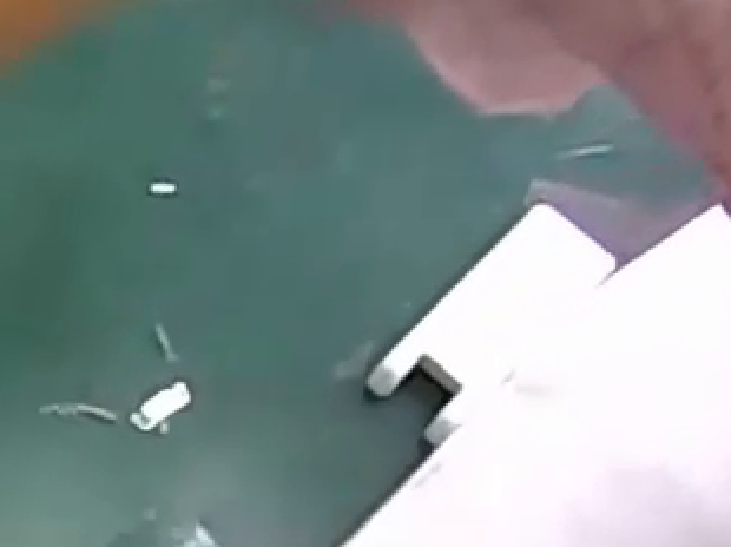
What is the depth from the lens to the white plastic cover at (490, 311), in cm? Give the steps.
Edges: (563, 215), (380, 399)
True size parallel to the image plane ≈ 10.2 cm
Size in pixels = √((563 − 380)² + (399 − 215)²) = 260 px
Focal length ≈ 1530 px
Depth = focal length × true size ÷ size in pixels = 1530 × 10.2 ÷ 260 = 60.0 cm
